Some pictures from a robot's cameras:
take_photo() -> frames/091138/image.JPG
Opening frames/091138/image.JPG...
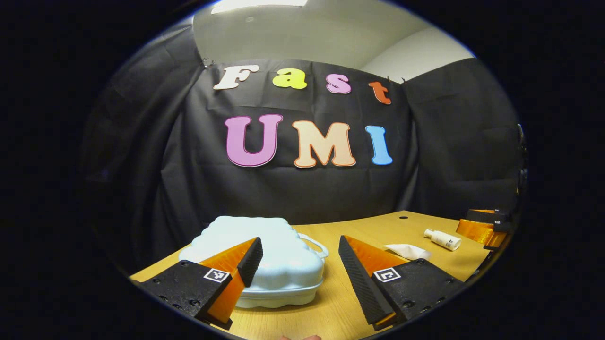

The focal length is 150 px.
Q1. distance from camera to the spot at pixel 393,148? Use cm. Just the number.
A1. 86

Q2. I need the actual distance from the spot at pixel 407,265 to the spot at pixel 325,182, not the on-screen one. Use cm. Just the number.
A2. 73

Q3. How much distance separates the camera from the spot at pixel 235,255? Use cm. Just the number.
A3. 10

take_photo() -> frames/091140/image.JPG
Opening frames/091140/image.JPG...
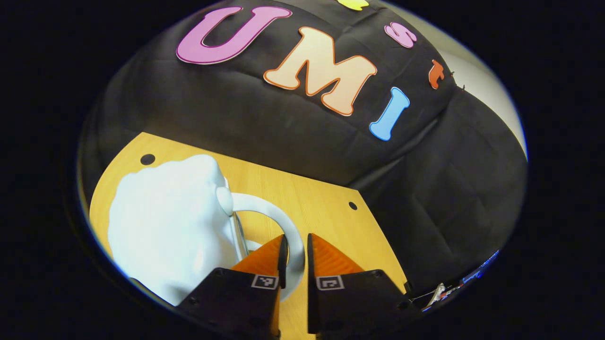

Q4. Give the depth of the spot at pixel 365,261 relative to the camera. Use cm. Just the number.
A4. 43

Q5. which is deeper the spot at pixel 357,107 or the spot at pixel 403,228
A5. spot at pixel 403,228

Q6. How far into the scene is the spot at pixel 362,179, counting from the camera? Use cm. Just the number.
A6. 79

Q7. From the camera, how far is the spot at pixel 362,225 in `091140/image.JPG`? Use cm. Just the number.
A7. 61

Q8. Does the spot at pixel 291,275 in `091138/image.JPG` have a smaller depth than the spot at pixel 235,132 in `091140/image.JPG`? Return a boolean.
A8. True

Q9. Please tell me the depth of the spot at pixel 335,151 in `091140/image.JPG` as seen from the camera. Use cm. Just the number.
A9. 62

